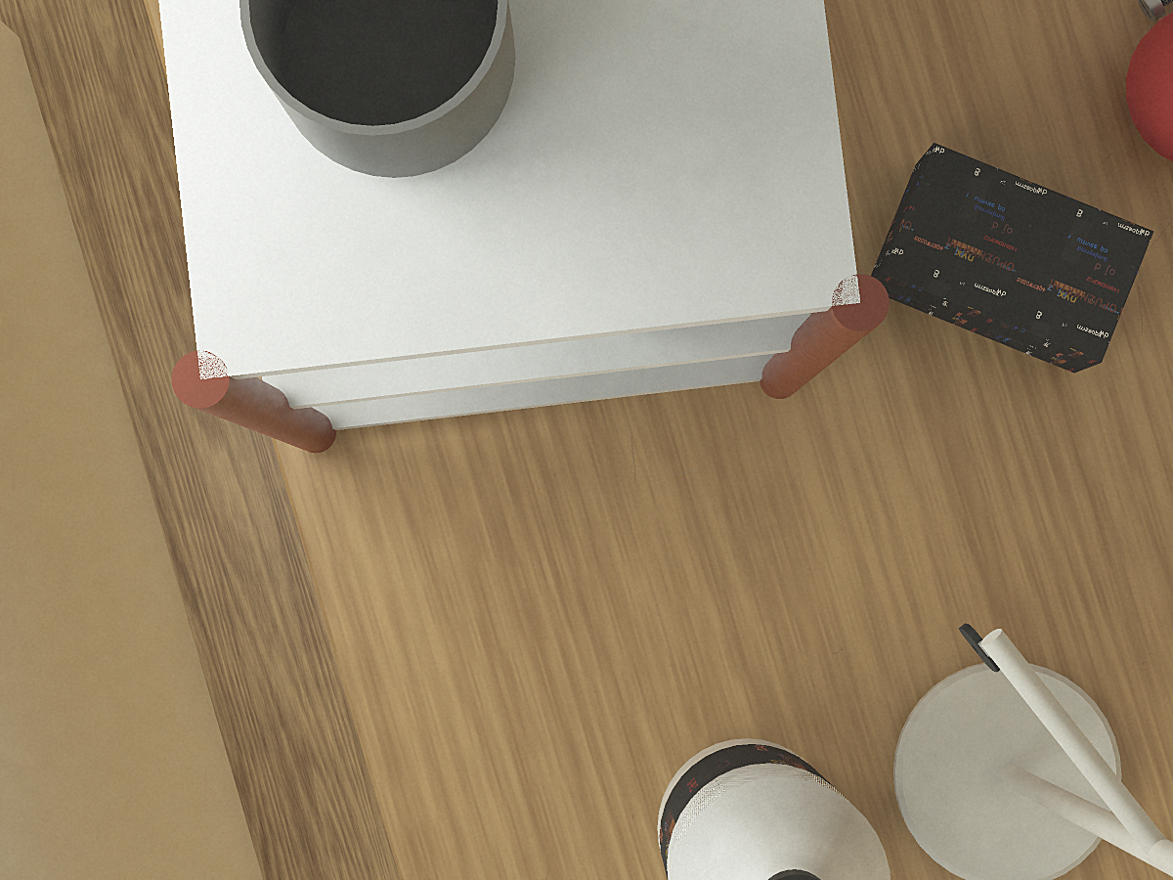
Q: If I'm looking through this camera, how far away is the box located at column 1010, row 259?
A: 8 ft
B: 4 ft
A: B
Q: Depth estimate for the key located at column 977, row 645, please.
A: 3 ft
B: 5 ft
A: A
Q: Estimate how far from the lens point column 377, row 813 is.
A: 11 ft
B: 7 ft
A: B
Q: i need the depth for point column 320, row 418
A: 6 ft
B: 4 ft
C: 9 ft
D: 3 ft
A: B
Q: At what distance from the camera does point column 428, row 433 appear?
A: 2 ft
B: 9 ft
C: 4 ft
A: C
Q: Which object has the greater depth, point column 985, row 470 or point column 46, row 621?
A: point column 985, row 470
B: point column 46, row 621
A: B
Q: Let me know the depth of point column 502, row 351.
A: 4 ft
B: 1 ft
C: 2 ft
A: A
